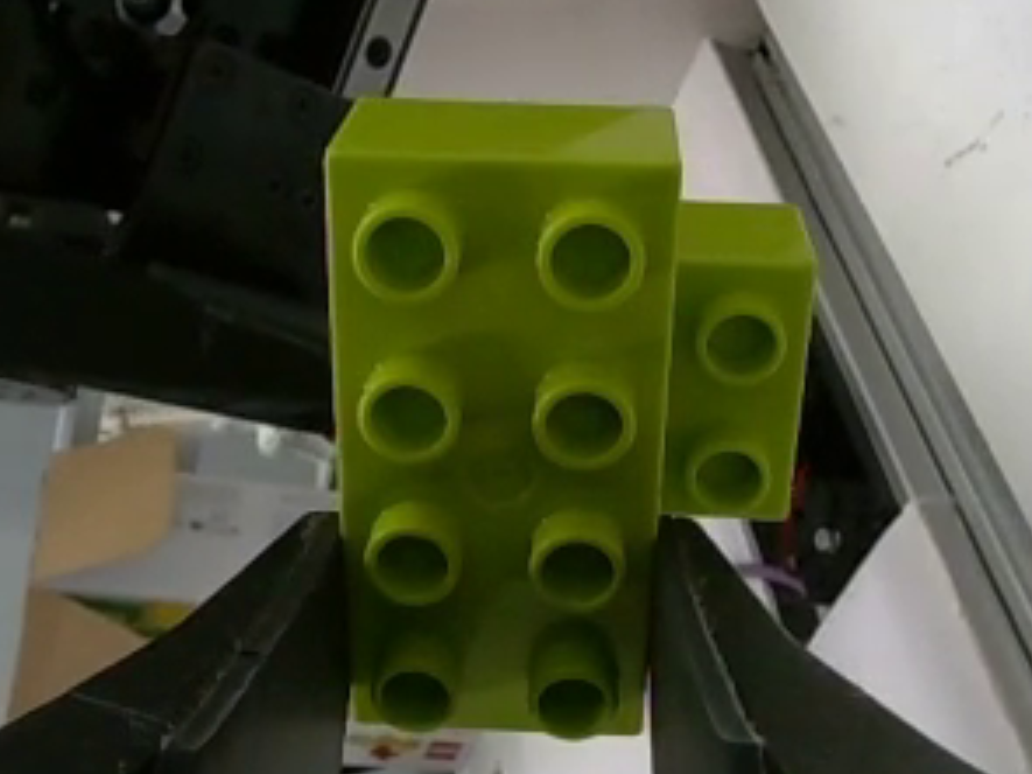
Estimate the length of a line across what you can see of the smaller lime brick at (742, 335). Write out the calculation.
True size ~ 3.5 cm
Edges: (731, 518), (750, 203)
Size in the image = sqrt((750 - 731)**2 + (518 - 203)**2) = 316 px
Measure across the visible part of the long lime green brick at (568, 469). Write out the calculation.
True size ~ 6.3 cm
Edges: (568, 110), (568, 733)
Size in the image = 733 - 110 = 623 px
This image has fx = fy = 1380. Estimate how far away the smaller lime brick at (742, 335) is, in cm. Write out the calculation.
Depth = focal length * true size / size in the image = 1380 * 3.5 / 316 = 15.3 cm
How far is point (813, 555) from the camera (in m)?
0.655
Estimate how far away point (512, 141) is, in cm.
12.2
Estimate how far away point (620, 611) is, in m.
0.138
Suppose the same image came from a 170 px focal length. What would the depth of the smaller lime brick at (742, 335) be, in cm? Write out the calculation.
Depth = focal length * true size / size in the image = 170 * 3.5 / 316 = 1.9 cm
